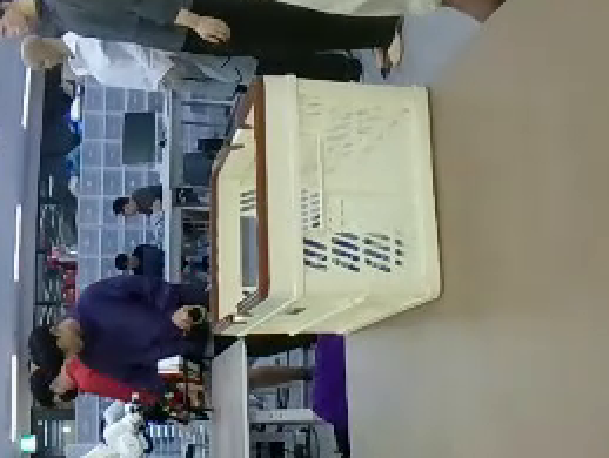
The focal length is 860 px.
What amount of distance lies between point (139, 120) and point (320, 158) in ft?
16.747

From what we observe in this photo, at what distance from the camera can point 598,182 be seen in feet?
2.320

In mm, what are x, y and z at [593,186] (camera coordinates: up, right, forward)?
(39, 249, 713)

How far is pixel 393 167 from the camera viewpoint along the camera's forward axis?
0.992 m

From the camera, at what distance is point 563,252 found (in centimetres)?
76.9

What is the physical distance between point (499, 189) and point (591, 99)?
8.20 inches

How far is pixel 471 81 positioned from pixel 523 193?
18.6 centimetres

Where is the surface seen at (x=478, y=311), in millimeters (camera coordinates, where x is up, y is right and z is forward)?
(-92, 198, 957)

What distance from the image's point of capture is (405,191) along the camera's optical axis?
0.989m

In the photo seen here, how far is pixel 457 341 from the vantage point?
1021 millimetres

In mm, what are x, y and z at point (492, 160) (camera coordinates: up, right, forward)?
(76, 204, 915)

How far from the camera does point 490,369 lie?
929 millimetres

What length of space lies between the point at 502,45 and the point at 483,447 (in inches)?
17.62

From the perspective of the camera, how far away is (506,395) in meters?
0.884

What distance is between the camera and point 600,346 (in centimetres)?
69.6

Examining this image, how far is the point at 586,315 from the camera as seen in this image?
72.0 cm
